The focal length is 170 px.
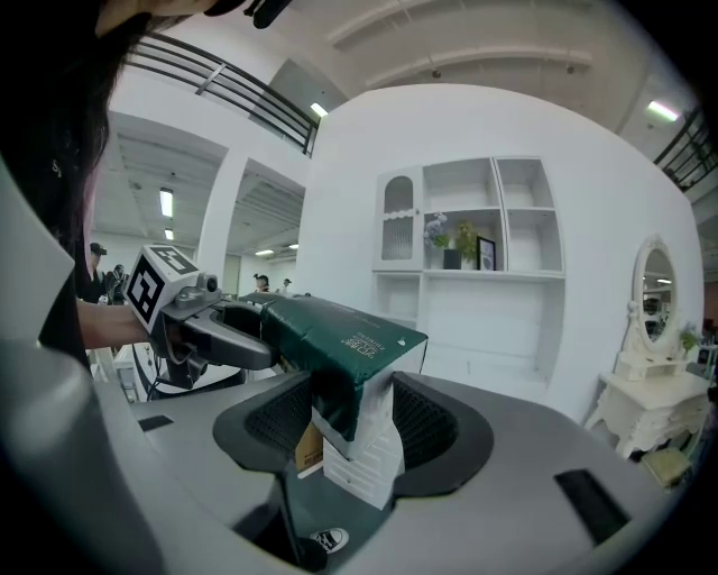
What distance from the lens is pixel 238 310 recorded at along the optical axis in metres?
0.20

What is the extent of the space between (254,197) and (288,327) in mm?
3111

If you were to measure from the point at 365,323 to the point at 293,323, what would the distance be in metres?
0.06

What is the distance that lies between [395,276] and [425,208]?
44.2cm

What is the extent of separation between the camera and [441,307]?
1.00 m

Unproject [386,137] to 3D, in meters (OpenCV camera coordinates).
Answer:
(0.270, -1.401, 1.286)

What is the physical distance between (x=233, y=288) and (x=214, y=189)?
5.17 meters

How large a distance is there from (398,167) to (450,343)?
53.86 inches

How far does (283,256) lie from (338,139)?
3.72m

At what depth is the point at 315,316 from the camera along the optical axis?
132 mm

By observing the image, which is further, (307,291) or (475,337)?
(307,291)

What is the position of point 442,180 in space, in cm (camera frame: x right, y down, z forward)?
(55.3, -69.1, 93.5)

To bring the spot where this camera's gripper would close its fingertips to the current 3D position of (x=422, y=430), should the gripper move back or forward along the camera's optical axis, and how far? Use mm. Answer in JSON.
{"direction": "back", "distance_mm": 37}

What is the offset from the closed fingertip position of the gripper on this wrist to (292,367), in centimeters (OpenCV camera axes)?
(-4.4, 1.1, 1.4)

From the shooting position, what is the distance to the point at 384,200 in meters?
0.98

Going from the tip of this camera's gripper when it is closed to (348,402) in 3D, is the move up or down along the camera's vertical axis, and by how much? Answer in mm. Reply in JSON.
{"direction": "down", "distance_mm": 18}

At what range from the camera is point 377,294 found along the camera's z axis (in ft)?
3.32

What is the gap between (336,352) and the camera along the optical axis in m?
0.10

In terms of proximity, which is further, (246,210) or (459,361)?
(246,210)

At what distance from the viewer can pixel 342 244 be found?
4.842 feet

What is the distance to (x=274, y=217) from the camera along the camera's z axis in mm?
3095

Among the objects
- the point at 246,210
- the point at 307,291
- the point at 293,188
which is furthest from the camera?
the point at 246,210

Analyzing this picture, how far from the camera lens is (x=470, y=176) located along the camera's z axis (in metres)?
0.84

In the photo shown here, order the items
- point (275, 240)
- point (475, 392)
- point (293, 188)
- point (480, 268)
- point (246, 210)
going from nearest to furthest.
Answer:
point (475, 392) → point (480, 268) → point (293, 188) → point (246, 210) → point (275, 240)

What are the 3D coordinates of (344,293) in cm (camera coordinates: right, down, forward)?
(-10.9, 6.5, 142.3)

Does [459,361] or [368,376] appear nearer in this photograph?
[368,376]

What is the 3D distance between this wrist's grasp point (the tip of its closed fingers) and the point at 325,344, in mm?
20
